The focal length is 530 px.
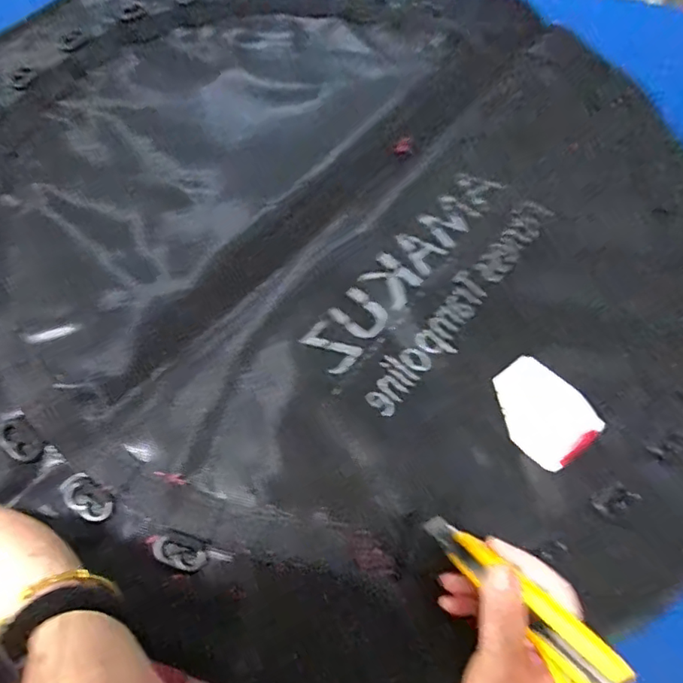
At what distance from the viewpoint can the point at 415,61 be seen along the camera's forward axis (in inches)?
29.74

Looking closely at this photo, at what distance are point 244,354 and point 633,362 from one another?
37.4 centimetres

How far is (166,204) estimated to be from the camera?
1.790 feet

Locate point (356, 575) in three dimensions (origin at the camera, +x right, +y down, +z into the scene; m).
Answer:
(0.010, 0.186, 0.407)

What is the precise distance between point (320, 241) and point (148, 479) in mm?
304

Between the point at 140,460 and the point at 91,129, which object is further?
the point at 91,129

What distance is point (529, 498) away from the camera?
18.64 inches

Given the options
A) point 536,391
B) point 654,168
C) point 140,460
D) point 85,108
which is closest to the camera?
point 140,460

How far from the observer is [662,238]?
0.644 meters

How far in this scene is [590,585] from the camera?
444 mm

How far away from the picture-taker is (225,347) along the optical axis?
0.474 m

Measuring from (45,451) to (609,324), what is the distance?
546mm

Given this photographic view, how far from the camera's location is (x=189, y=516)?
0.391 metres

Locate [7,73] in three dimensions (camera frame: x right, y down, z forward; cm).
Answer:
(-39.3, -31.4, 59.0)

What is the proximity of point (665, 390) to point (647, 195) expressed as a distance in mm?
225

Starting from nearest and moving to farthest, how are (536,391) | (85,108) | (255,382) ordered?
1. (255,382)
2. (536,391)
3. (85,108)

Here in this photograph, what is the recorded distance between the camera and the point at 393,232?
1.936ft

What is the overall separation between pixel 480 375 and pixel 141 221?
0.368 meters

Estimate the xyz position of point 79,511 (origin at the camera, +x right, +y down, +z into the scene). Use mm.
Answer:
(-207, 133, 369)

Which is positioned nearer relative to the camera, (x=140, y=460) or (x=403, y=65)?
(x=140, y=460)

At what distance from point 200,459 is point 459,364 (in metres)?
0.263

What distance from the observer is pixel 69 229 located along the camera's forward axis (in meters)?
0.501

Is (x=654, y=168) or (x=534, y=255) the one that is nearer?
(x=534, y=255)
